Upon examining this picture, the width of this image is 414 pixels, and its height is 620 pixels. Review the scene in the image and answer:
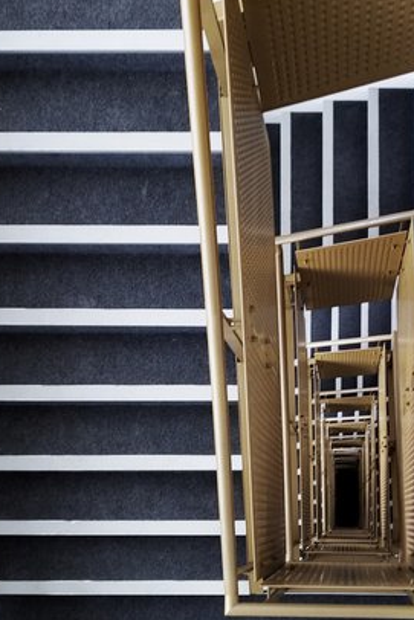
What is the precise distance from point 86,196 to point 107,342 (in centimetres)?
60

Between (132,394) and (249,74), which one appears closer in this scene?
(249,74)

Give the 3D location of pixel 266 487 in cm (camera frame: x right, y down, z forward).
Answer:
(21, 62, 332)

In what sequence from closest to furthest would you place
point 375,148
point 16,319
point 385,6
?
point 385,6 < point 16,319 < point 375,148

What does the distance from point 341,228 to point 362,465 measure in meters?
6.59

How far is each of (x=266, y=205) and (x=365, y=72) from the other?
2.52 ft

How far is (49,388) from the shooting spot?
12.2ft

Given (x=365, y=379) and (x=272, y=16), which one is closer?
(x=272, y=16)

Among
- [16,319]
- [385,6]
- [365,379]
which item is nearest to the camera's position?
[385,6]

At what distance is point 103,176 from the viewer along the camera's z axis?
376cm

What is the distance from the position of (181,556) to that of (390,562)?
1.01 m

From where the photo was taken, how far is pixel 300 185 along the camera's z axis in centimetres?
583

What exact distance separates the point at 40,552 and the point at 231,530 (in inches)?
74.7

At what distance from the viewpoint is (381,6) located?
8.27 feet

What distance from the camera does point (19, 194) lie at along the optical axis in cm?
374

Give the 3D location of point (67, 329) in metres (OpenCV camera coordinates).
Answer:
(-0.53, 0.07, 3.70)

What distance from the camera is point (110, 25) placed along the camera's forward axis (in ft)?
11.4

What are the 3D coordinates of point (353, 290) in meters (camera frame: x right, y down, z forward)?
(0.87, -0.11, 5.56)

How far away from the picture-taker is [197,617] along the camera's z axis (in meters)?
4.22

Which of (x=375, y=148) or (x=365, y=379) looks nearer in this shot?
(x=375, y=148)

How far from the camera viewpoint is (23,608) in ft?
14.0

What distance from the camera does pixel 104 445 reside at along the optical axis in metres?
4.00

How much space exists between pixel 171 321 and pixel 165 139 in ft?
2.21
